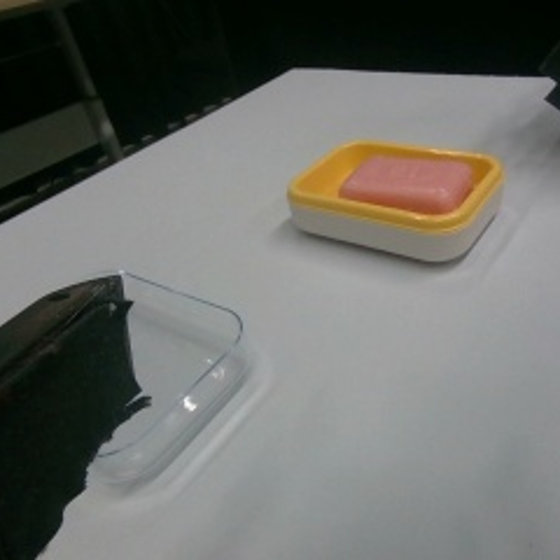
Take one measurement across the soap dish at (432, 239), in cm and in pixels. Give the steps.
Real span ≈ 13.7 cm
Opposite edges: (291, 185), (496, 213)
Apparent span = √((496 − 291)² + (213 − 185)²) = 207 px
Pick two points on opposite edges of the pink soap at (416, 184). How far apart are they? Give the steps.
Real span ≈ 7.8 cm
Opposite edges: (347, 181), (470, 188)
Apparent span = √((470 − 347)² + (188 − 181)²) = 123 px
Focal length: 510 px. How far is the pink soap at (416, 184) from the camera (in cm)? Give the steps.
Depth = focal length × real span / apparent span = 510 × 7.8 / 123 = 32.3 cm
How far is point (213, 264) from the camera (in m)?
0.352
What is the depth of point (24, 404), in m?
0.063
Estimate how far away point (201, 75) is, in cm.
223.9
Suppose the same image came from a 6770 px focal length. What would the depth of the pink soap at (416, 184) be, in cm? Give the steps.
Depth = focal length × real span / apparent span = 6770 × 7.8 / 123 = 429.3 cm
